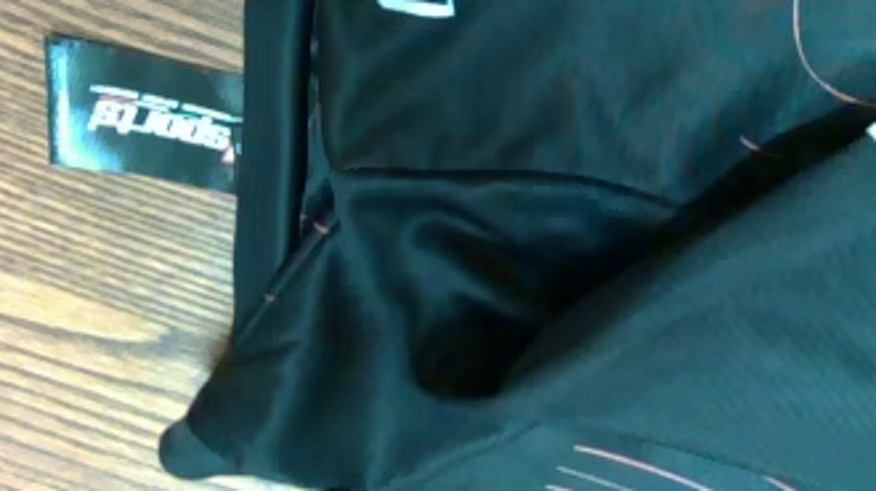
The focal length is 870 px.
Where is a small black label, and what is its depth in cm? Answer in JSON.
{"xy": [147, 110], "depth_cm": 19.0}
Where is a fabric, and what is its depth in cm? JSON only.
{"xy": [813, 163], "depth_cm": 17.0}
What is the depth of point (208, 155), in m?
0.19
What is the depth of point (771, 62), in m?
0.16
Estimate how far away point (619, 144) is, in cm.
17.4
